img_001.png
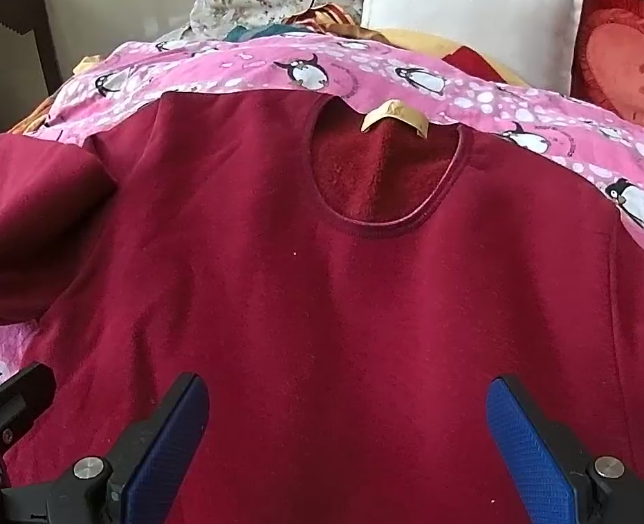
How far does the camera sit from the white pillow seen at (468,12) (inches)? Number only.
23.0

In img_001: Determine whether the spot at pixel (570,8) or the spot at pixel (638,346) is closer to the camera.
spot at pixel (638,346)

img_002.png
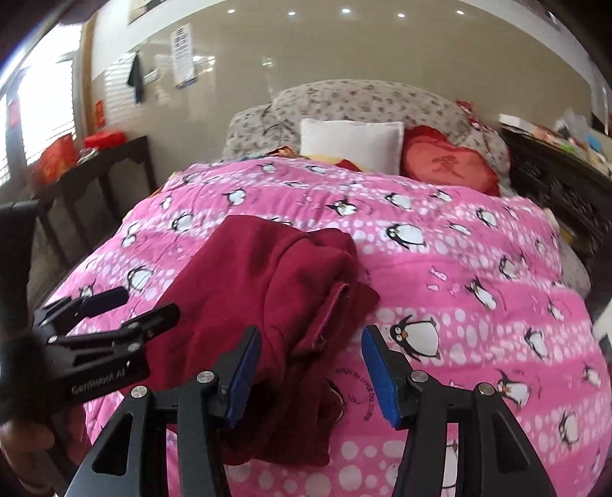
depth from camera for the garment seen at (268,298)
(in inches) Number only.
7.3

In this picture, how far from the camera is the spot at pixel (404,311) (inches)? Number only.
9.1

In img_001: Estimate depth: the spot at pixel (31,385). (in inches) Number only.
4.9

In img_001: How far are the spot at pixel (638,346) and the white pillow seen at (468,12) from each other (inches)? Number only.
24.8

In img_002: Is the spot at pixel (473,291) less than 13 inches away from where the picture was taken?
Yes

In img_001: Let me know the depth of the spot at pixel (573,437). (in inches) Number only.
3.0

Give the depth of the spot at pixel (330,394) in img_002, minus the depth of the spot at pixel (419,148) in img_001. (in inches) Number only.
-3.1

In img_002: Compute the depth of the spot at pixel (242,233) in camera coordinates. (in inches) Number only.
10.1

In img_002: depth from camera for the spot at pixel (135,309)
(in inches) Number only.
10.3

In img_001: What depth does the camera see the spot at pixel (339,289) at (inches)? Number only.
8.5

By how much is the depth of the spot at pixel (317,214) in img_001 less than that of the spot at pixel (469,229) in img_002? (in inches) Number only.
3.2

